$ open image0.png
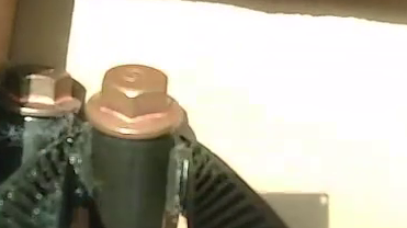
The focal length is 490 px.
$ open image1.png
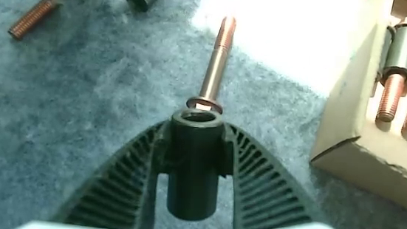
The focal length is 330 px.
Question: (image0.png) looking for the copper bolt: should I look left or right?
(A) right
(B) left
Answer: (B) left

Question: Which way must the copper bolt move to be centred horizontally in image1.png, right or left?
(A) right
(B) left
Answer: (B) left

